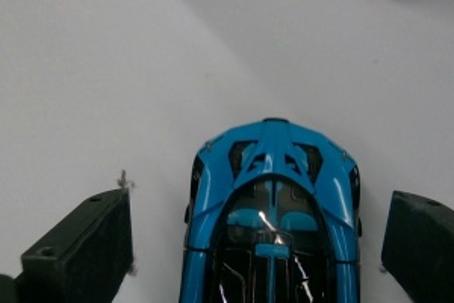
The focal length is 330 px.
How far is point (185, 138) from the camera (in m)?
0.164
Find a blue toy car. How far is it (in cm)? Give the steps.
Pixel: (268, 299)
Endpoints: (186, 240), (356, 240)
Size in pixels = 356 - 186 = 170 px
Real size ≈ 6.0 cm
Distance from the camera = focal length × real size / size in pixels = 330 × 6.0 / 170 = 11.6 cm
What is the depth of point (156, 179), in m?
0.158
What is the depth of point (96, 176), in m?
0.160
